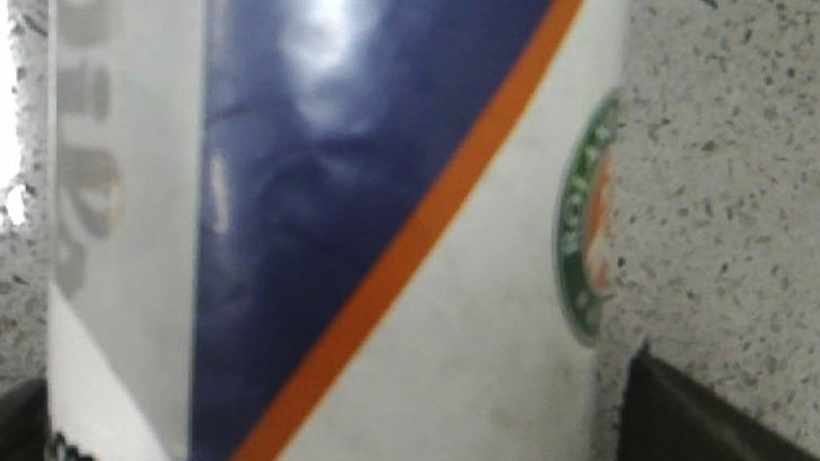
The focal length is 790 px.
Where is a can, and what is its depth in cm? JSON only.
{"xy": [335, 57], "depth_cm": 7.2}
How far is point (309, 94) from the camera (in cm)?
7.3
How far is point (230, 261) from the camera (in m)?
0.07
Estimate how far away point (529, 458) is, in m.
0.09
